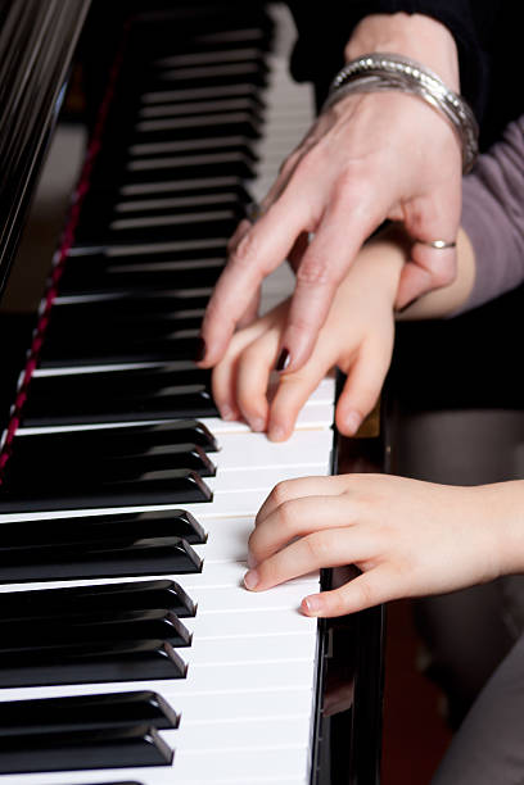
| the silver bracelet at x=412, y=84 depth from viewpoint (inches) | 29 |
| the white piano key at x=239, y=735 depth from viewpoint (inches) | 22 |
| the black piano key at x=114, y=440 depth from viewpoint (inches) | 26 |
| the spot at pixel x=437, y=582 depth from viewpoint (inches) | 24 |
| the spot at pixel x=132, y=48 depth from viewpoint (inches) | 36 |
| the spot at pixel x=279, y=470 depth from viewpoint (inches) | 26 |
